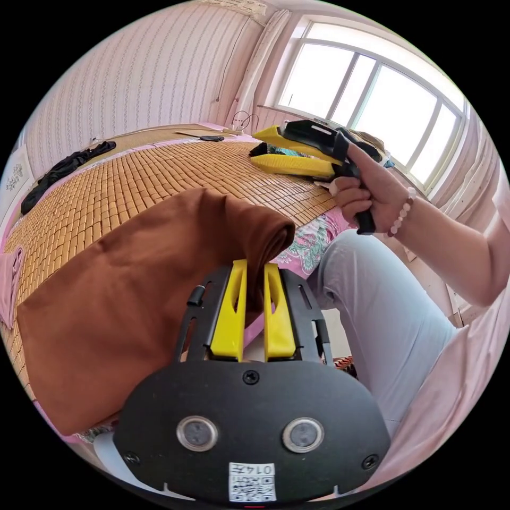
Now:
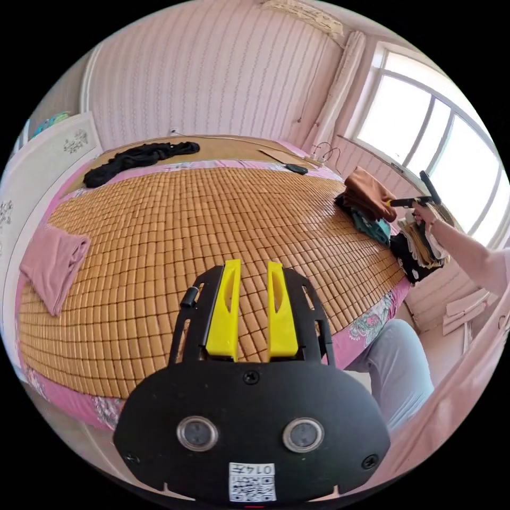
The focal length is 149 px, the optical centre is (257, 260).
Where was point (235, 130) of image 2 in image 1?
[154, 122]
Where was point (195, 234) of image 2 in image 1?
[99, 206]
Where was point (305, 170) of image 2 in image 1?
[221, 138]
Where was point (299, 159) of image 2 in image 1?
[217, 132]
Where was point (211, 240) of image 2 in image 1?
[111, 206]
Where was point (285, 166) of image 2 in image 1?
[199, 138]
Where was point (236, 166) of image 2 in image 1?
[147, 148]
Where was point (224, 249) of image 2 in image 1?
[122, 208]
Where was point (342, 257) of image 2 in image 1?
[254, 190]
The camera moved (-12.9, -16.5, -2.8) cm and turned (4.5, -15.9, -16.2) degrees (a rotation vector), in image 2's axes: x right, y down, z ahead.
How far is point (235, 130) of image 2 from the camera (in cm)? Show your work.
Same point in image 1: (154, 122)
Lens distortion: too large to triangulate
Depth ≈ 141.0 cm
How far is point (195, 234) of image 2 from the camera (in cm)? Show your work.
Same point in image 1: (99, 206)
Lens distortion: too large to triangulate
Depth ≈ 42.0 cm
